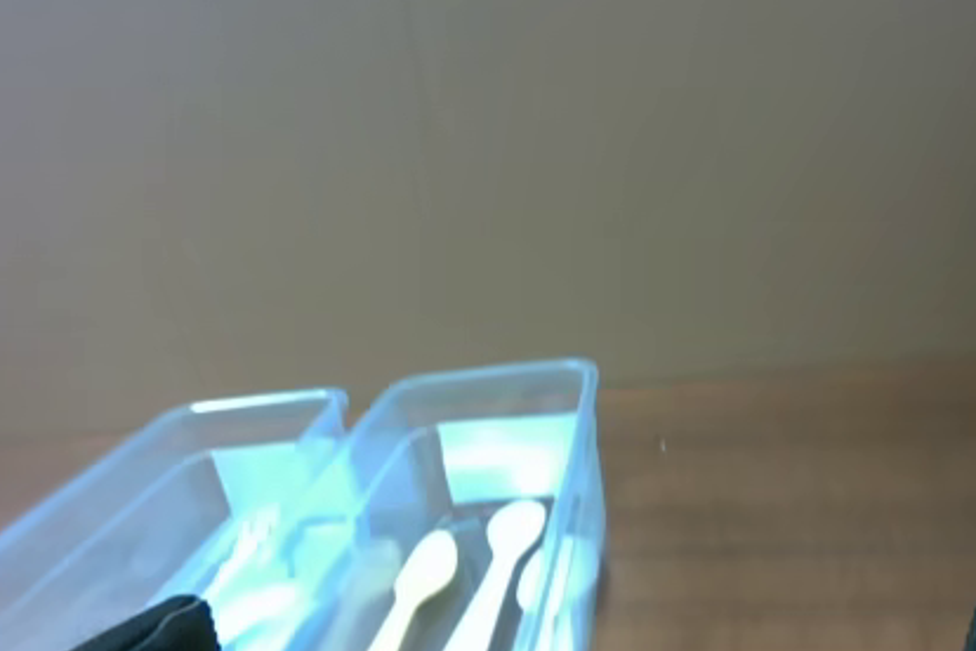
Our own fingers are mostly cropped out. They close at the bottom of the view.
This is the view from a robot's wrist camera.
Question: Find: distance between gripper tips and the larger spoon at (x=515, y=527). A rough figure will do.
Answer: around 38cm

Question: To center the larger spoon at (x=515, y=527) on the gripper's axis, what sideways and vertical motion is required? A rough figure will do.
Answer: 5cm left / 21cm down

